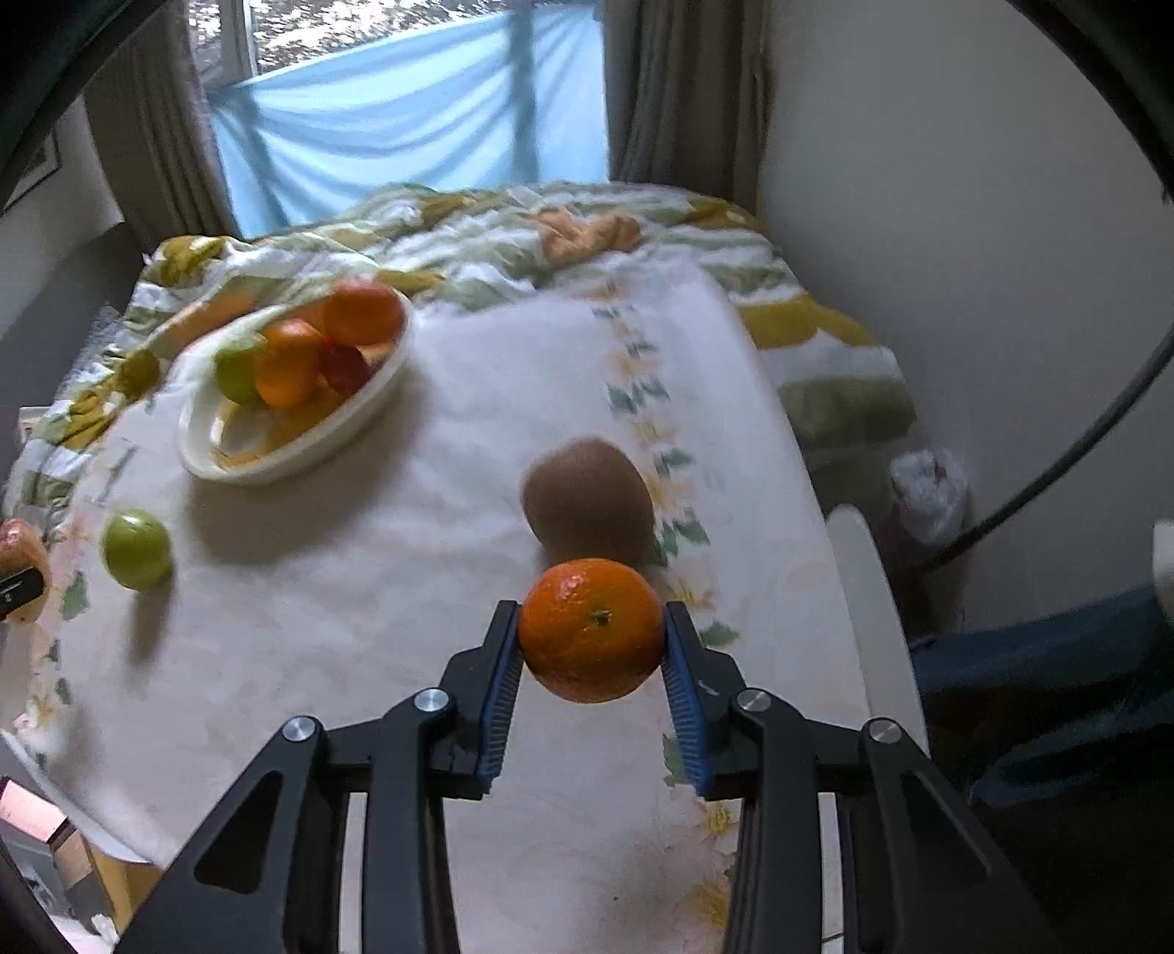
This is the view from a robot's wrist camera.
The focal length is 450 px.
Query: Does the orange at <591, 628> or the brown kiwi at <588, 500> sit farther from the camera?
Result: The brown kiwi.
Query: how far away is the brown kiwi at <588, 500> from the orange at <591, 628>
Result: 8.9 cm.
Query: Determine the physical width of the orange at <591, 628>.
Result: 3.5 cm.
